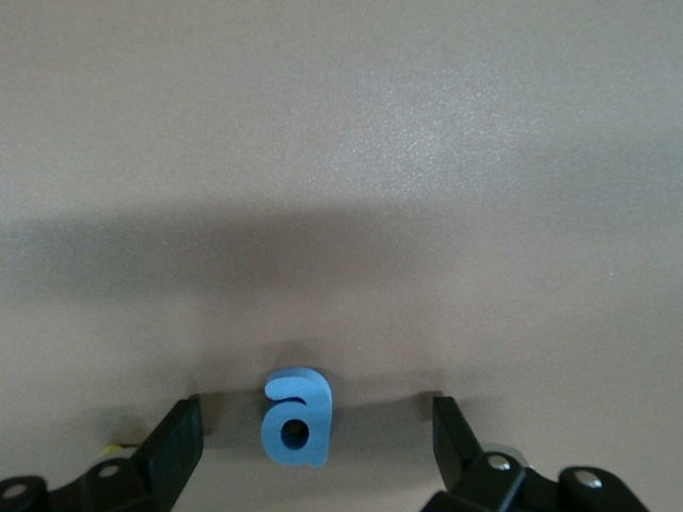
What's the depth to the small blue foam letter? Approximately 14.7 cm.
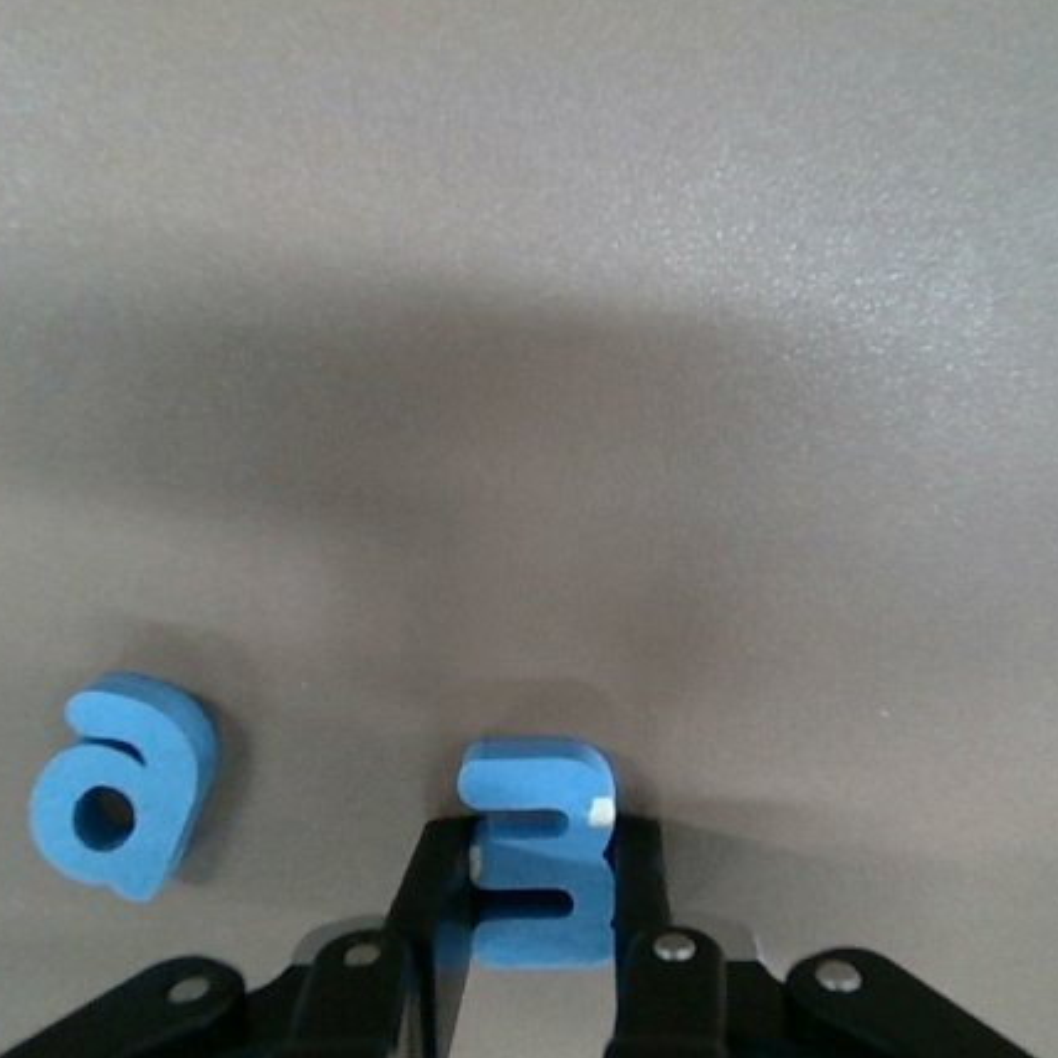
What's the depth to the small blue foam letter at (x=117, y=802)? Approximately 15.4 cm.
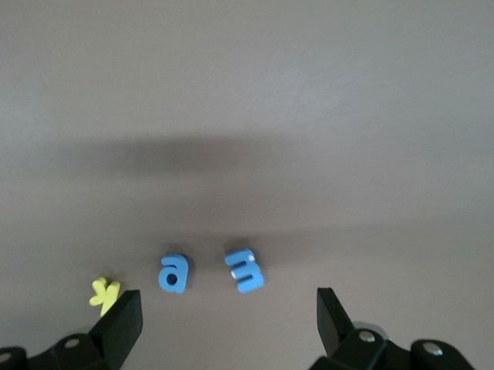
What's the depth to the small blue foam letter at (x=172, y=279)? Approximately 26.5 cm.
